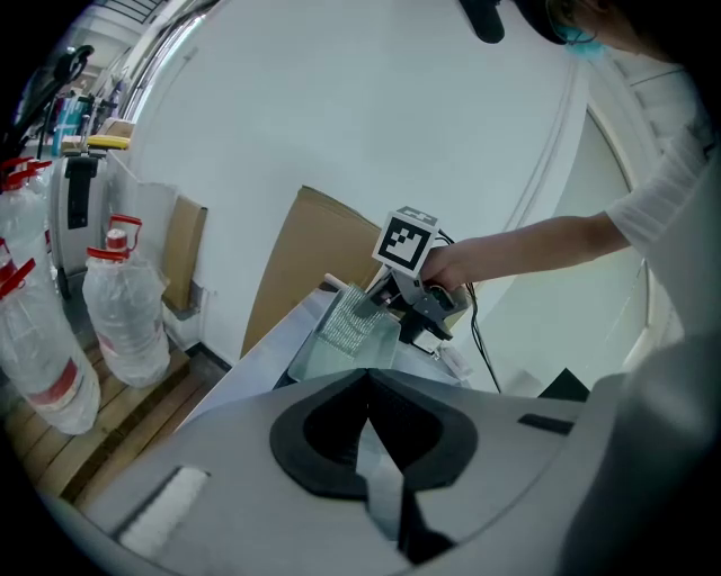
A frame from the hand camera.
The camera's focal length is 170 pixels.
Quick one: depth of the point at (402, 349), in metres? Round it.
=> Roughly 0.39 metres
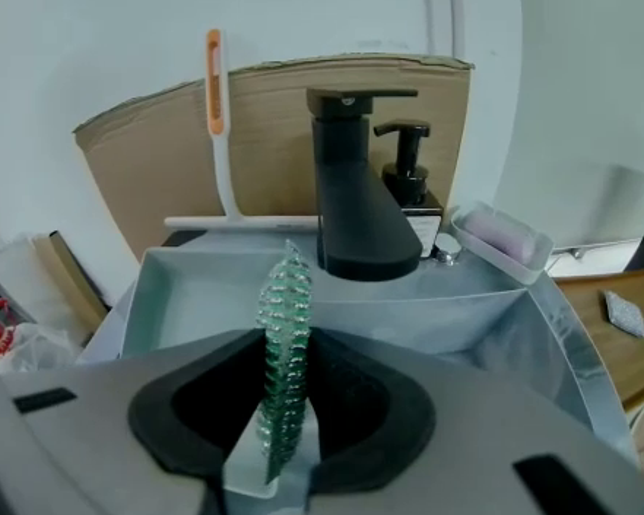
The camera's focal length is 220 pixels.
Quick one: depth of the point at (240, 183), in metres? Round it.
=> Roughly 0.27 metres
